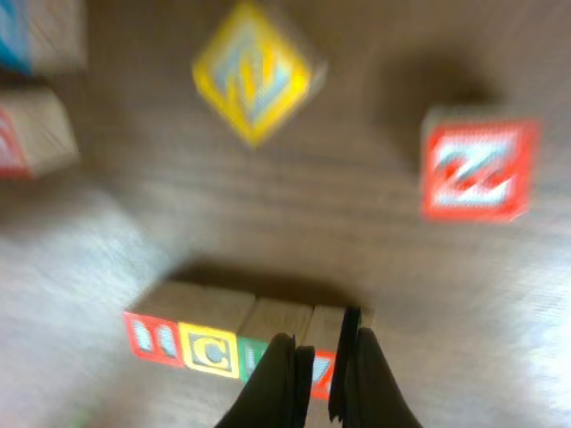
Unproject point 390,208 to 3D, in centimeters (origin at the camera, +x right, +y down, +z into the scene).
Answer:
(4.6, -0.2, 16.6)

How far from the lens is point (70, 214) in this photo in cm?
22.0

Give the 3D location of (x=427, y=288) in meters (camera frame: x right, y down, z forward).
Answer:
(0.066, 0.035, 0.177)

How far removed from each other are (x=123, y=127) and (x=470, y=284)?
17.7 centimetres

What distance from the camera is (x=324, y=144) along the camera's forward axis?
6.37 inches

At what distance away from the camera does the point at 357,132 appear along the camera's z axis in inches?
6.12

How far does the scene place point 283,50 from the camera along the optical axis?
121mm

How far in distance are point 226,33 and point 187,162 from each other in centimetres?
7.4

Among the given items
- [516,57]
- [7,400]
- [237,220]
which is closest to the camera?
[516,57]

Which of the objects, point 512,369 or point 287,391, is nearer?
point 287,391

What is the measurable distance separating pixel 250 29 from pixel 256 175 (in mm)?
69

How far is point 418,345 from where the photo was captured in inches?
7.61

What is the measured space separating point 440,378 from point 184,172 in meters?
0.17

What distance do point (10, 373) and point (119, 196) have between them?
0.23m

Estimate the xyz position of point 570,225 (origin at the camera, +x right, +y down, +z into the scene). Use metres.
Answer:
(0.112, 0.004, 0.147)

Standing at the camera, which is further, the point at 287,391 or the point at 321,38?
the point at 321,38

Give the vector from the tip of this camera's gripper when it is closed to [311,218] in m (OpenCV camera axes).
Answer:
(0.009, -0.033, 0.084)

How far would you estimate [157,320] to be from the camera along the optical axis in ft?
0.63

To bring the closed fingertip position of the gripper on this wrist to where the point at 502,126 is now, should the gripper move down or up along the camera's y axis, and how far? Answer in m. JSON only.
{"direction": "up", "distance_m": 0.061}

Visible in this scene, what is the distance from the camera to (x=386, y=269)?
7.05 inches

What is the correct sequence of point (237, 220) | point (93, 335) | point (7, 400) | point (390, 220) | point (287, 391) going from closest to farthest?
point (287, 391), point (390, 220), point (237, 220), point (93, 335), point (7, 400)

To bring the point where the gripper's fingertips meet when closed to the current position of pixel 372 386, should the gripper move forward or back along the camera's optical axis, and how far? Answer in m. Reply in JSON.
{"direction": "back", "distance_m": 0.032}

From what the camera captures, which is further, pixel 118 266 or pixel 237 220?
pixel 118 266

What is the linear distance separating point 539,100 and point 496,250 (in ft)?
0.20

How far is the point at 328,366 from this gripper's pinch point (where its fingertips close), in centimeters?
8.6

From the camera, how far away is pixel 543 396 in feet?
0.61

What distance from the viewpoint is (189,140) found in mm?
179
